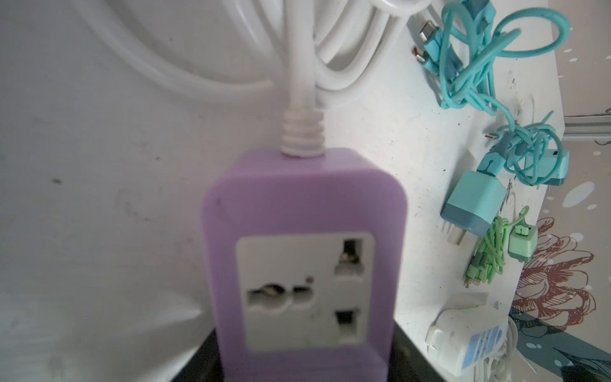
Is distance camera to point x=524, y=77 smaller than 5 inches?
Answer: Nope
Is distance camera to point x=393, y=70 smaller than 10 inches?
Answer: Yep
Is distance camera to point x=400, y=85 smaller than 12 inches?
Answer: Yep
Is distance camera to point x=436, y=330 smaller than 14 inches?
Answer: Yep
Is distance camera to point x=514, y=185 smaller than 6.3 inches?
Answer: Nope
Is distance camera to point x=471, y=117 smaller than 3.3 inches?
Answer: Nope
